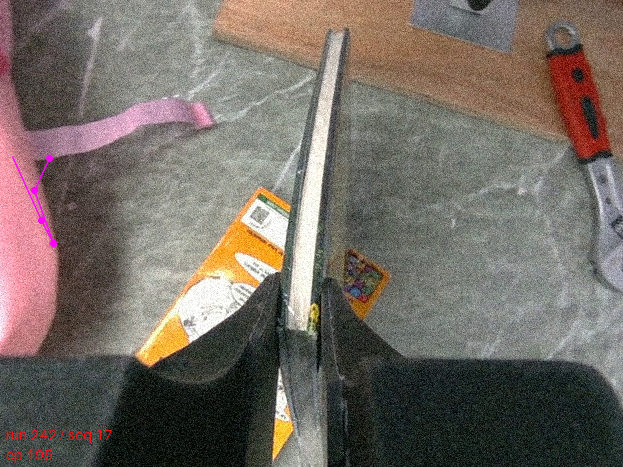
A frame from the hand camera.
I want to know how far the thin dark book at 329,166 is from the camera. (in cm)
15.7
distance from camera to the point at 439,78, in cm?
38.7
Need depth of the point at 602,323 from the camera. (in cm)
37.4
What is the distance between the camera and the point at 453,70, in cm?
38.9
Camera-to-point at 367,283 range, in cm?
34.6
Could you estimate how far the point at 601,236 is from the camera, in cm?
37.5
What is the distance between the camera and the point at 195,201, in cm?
36.3
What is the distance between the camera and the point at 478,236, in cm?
37.8
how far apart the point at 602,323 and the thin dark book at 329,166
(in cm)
35.3
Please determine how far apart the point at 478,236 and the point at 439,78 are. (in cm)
14.9
